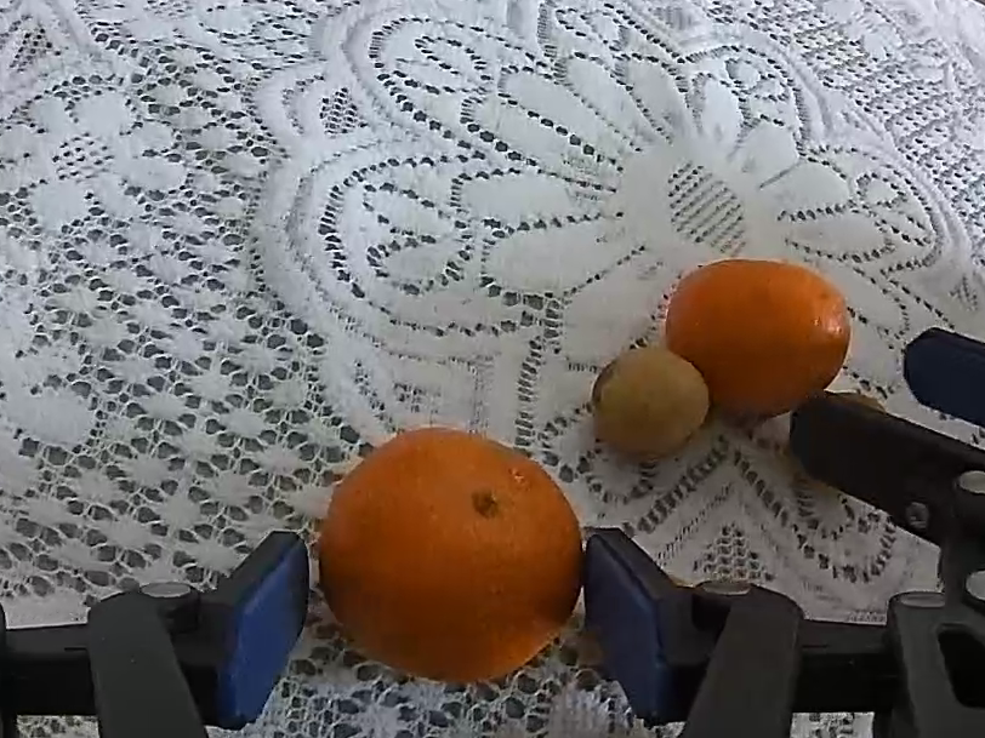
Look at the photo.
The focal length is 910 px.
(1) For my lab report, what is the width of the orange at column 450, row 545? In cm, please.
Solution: 4.3 cm.
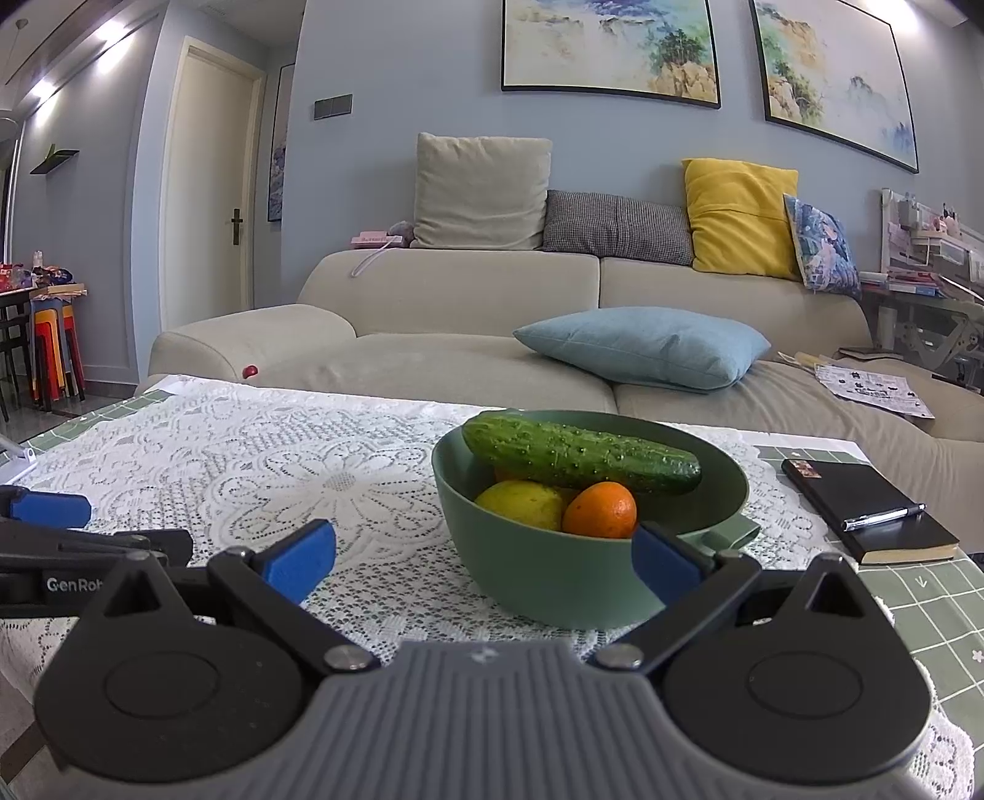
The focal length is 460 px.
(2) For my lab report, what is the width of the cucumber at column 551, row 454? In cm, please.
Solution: 3.6 cm.
